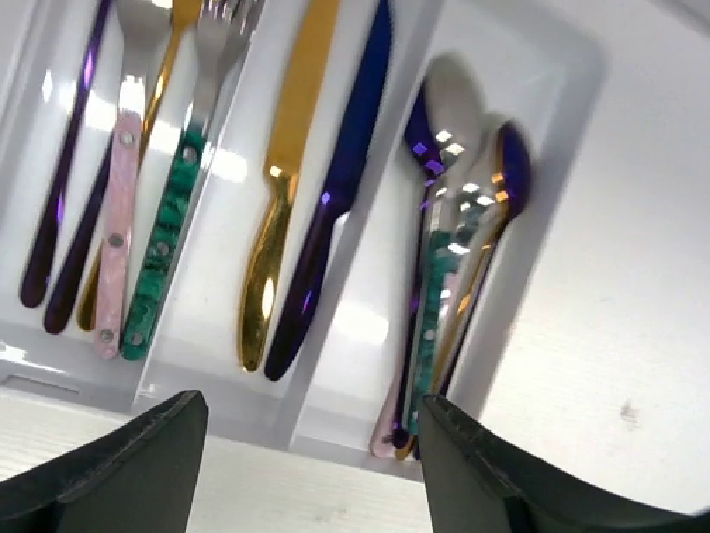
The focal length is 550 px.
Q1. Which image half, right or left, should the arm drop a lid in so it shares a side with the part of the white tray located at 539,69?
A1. right

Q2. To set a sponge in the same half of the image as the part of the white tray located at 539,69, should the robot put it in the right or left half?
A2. right

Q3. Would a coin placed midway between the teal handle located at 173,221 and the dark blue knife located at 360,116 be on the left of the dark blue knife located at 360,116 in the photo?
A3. yes

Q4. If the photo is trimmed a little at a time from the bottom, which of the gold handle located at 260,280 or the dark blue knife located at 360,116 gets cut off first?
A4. the gold handle

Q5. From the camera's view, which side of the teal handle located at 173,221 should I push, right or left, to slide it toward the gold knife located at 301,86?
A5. left

